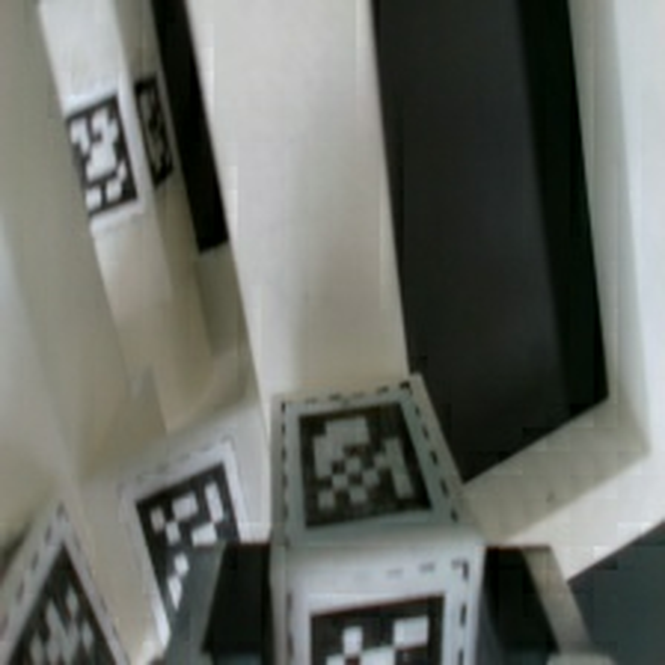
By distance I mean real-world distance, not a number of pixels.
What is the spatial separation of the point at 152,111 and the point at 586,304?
0.586 ft

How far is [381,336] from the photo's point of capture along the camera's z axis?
92 mm

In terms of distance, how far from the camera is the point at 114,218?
6.14 inches

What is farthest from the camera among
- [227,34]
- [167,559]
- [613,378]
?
[613,378]

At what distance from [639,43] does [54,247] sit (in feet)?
0.566

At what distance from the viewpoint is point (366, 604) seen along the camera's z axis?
0.065 m

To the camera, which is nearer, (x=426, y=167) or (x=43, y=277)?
(x=43, y=277)

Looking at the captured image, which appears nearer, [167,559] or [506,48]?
[167,559]

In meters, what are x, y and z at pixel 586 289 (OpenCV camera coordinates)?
(0.106, -0.009, 0.201)

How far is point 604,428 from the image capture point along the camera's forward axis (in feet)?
0.663

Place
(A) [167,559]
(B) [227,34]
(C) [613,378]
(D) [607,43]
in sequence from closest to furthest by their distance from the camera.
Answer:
1. (B) [227,34]
2. (A) [167,559]
3. (D) [607,43]
4. (C) [613,378]

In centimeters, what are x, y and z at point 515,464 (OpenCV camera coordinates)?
(8.0, 3.5, 21.2)

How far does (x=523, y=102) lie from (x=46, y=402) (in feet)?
0.556

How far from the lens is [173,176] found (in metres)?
0.172

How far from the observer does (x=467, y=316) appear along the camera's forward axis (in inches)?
7.91

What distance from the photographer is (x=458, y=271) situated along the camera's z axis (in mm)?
197

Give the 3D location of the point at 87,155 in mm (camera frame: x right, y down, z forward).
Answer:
(-80, -31, 151)

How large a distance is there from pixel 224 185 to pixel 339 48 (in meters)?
0.025

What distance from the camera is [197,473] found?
0.099 meters

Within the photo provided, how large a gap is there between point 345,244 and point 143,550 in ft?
0.189

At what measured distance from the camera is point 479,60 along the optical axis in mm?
181

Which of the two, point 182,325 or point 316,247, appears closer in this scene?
point 316,247
